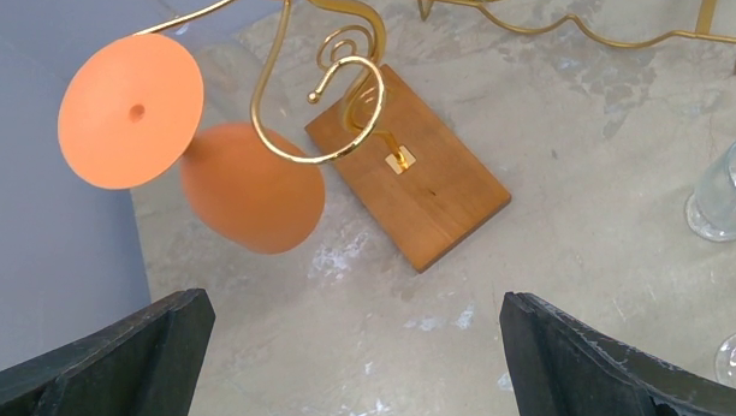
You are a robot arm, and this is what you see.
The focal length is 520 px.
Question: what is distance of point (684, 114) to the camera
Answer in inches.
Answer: Around 20.3 inches.

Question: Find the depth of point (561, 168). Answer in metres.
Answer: Estimated at 0.529 metres.

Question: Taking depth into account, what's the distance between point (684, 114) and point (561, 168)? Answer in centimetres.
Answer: About 13.4 centimetres.

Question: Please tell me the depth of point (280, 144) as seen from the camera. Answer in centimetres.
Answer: About 23.8 centimetres from the camera.

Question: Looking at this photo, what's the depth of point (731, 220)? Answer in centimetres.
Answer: 41.3 centimetres, roughly.

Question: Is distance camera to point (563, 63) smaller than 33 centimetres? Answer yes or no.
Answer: no

